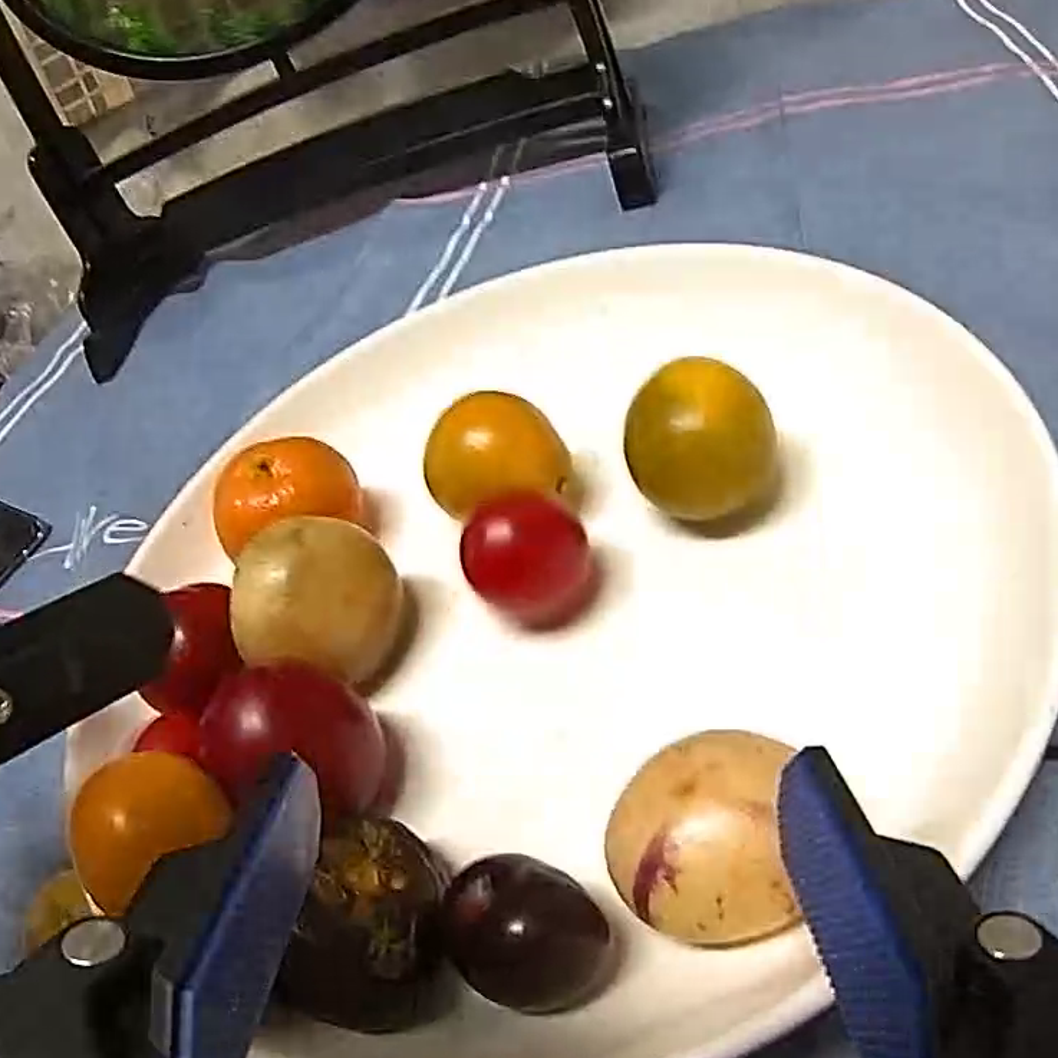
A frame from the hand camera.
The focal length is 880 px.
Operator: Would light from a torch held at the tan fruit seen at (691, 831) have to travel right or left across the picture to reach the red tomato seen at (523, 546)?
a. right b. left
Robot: b
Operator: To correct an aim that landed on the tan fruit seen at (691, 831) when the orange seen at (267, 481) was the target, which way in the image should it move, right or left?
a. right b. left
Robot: b
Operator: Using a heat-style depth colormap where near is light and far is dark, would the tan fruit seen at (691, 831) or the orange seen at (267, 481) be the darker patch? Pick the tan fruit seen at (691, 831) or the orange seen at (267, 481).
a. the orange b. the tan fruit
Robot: a
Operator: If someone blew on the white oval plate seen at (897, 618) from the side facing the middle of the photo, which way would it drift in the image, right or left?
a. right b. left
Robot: a
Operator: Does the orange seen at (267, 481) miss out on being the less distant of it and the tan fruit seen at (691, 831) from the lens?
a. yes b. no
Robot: a
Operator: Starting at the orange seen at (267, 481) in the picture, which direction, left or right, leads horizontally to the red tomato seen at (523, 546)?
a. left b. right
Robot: b
